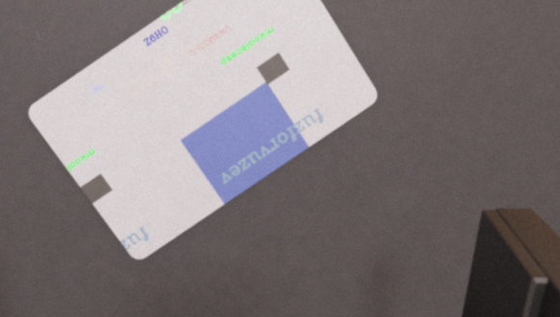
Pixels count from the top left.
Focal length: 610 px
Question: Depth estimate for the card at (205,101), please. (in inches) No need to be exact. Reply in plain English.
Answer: The z-distance from the camera to the card at (205,101) is 7 inches.

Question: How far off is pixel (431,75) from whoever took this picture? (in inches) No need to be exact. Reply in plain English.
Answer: Pixel (431,75) sits 7 inches from the camera.

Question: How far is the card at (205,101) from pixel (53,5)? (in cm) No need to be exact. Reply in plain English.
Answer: A straight line from the card at (205,101) to pixel (53,5) would be 5 centimetres long.

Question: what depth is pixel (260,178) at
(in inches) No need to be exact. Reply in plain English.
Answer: Pixel (260,178) sits 7 inches from the camera.

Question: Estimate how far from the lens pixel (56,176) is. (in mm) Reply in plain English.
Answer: From the viewpoint of this photo, pixel (56,176) is 171 millimetres away.

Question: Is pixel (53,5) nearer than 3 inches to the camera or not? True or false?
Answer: False.

